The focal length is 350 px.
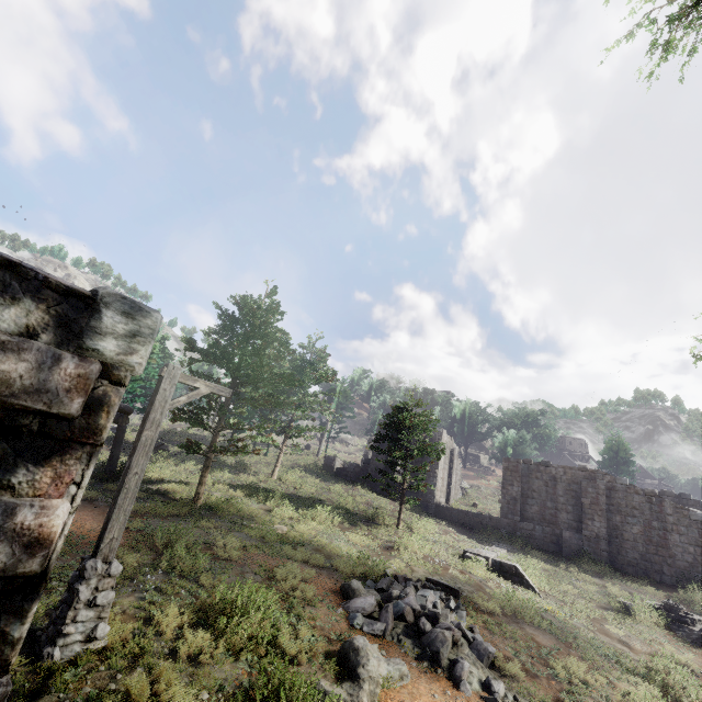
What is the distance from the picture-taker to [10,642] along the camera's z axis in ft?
6.30

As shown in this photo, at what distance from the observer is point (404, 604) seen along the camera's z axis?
9375 millimetres

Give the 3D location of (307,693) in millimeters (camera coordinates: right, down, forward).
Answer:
(-643, 5085, 5207)

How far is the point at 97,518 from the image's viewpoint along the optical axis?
11.5m

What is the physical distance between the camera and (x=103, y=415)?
91.4 inches

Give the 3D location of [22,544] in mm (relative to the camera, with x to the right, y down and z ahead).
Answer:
(-1811, 1067, 1935)

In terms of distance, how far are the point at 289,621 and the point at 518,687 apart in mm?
5908

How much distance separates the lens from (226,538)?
459 inches

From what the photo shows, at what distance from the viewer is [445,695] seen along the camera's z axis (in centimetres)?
671

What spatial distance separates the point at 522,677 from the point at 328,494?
16803 mm

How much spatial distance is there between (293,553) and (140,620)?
5.93 metres

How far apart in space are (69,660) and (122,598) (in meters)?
1.97

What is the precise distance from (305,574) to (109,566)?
5.62 m

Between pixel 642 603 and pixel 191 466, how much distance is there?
81.3 feet

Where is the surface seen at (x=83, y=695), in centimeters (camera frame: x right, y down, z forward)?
(-365, 472, 480)

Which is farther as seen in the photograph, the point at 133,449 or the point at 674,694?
the point at 674,694

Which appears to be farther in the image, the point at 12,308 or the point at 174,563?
the point at 174,563

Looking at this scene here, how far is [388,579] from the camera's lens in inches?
464

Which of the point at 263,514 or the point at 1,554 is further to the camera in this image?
the point at 263,514

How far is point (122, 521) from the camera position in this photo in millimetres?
6277

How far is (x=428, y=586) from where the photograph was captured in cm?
1191

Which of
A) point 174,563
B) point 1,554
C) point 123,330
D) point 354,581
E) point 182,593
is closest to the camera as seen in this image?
point 1,554

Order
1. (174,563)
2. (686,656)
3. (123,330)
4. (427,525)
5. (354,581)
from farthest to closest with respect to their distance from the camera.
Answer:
(427,525) > (686,656) > (354,581) > (174,563) > (123,330)
